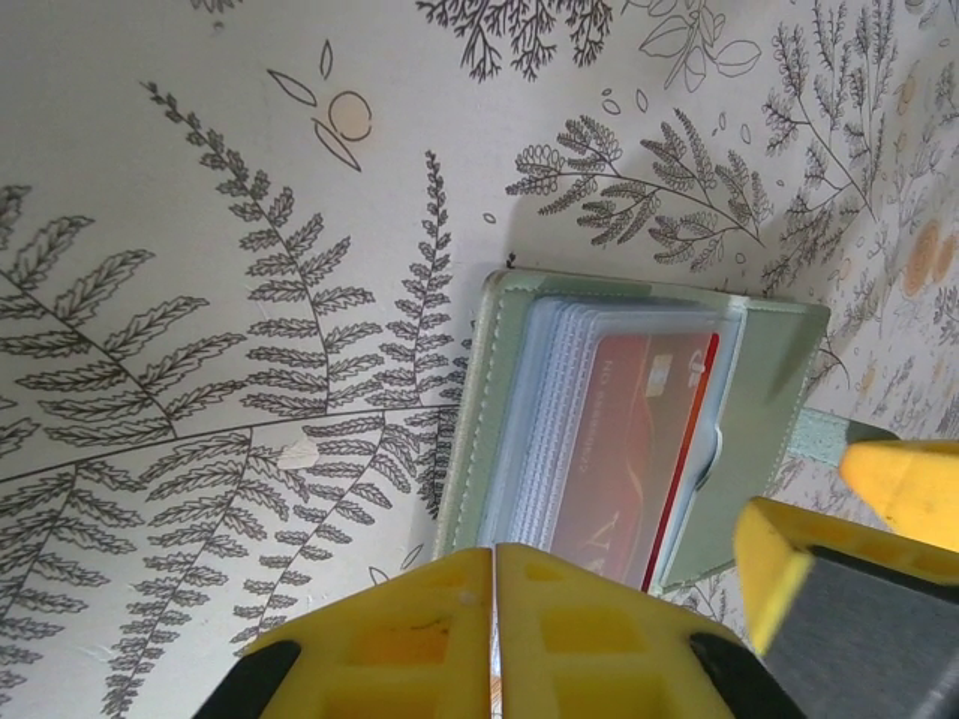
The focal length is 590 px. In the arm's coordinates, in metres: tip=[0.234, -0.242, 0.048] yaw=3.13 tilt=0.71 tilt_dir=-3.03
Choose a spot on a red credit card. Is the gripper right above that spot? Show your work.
Red credit card: at (637, 450)
Going straight down, the gripper lands at: (384, 484)
Error right in the image ~ 0.064 m
Error up in the image ~ -0.010 m, after correcting for the viewing angle (in raw pixels, the point is above the landing spot)
Image right, in the arm's axes = (cos(yaw), sin(yaw)) = (cos(3.13), sin(3.13)) = (-1.000, 0.012)
Image up, in the arm's axes = (-sin(yaw), cos(yaw)) = (-0.012, -1.000)
Move = error right * image right + error up * image up = 0.064 * (-1.000, 0.012) + (-0.010) * (-0.012, -1.000) = (-0.064, 0.011) m
Target = tip + move = (0.234, -0.242) + (-0.064, 0.011) = (0.170, -0.231) m
Distance to move = sqrt((-0.064)**2 + 0.011**2) = 0.065 m
Lined up (within 0.02 m)? 0.065 >= 0.02, so no
